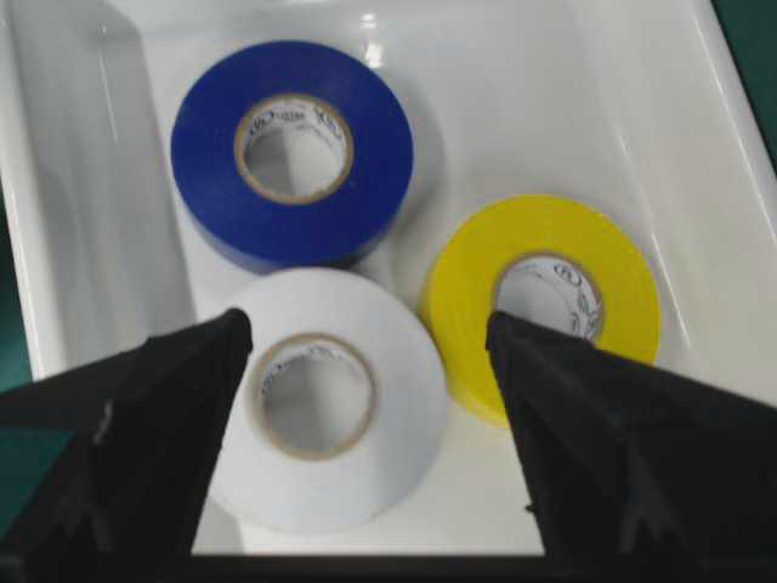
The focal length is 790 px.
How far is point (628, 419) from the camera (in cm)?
9.2
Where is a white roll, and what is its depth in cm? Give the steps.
Pixel: (401, 413)
Endpoints: (320, 534), (345, 273)
Size in pixels = sqrt((345 - 320)^2 + (534 - 273)^2) = 262 px
Actual size ≈ 7.4 cm
Depth = focal length * actual size / size in pixels = 790 * 7.4 / 262 = 22.3 cm
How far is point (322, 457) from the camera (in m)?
0.22
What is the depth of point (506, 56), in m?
0.28
